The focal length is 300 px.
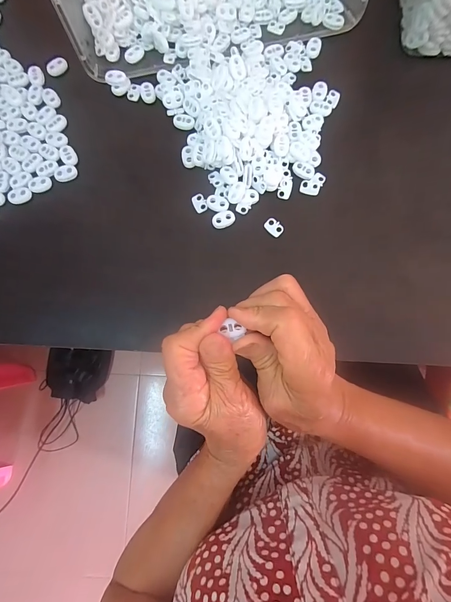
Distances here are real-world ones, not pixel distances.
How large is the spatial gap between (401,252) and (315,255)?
7.9 cm

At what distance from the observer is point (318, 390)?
0.622 ft

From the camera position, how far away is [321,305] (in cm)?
28.5

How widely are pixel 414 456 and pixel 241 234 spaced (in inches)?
9.23

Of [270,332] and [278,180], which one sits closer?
[270,332]

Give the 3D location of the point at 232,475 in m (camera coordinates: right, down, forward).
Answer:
(0.006, 0.135, 0.234)

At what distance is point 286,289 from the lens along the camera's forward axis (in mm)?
214

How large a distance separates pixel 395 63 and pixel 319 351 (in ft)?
1.145

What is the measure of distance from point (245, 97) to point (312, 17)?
127 millimetres

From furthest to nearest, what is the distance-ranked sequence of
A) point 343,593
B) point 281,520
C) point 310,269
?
point 310,269
point 281,520
point 343,593

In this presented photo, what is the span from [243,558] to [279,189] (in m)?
0.307

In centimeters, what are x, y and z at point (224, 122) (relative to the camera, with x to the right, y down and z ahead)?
(-0.1, -17.5, 29.6)

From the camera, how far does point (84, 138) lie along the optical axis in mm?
320

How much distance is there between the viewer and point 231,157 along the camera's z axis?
294mm

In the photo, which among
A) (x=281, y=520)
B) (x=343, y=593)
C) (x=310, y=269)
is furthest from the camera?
(x=310, y=269)

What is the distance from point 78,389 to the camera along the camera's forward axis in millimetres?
973

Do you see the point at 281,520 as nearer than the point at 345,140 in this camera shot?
Yes

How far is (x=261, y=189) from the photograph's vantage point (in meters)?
0.300

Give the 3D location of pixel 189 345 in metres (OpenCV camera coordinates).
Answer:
(-0.024, 0.030, 0.200)

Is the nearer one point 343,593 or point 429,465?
point 343,593

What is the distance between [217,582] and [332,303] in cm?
22.9

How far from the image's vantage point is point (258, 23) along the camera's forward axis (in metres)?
0.328

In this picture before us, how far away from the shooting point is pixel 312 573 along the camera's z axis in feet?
0.618
